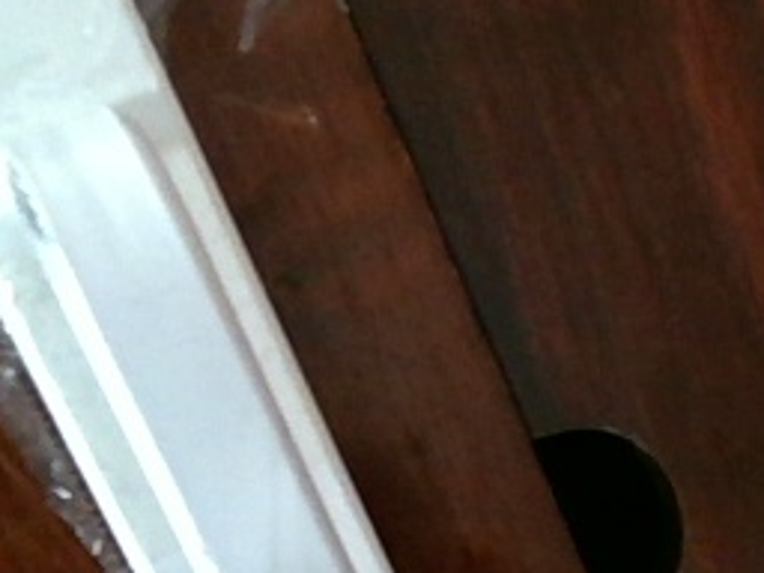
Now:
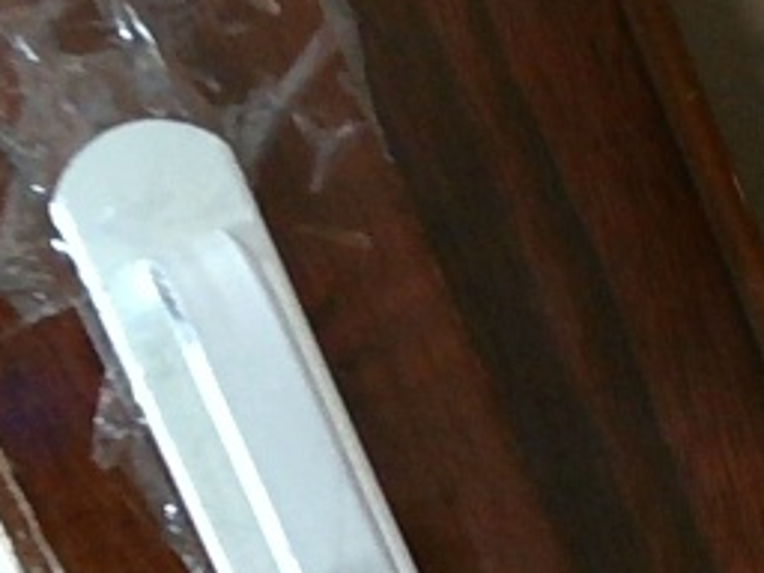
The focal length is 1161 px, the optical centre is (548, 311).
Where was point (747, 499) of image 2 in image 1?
out of view
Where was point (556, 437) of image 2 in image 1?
[726, 394]
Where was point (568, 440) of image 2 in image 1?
[744, 399]
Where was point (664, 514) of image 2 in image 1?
out of view
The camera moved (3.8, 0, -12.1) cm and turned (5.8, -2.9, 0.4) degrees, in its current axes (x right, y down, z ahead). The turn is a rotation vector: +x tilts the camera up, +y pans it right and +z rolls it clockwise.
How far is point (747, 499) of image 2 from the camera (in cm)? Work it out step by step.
In image 1: out of view, so can't triangulate
Estimated depth ≈ 33.5 cm
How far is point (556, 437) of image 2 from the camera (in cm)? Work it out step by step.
In image 1: (726, 394)
Lens distortion: small
Corrected for the turn = (726, 394) rotated by (-5.8, 2.9, -0.4) degrees = (790, 513)
Disparity in x = 790 - 556 = 234 px
Pixels from centre = 790 - 548 = 242 px
Depth = (focal length · move right - pixels from centre · move ahead) / disparity = (1161 · 3.8 - 242 · (-12.1)) / 234 = (4411.8 - (-2928.2)) / 234 = 7340 / 234 = 31.4 cm
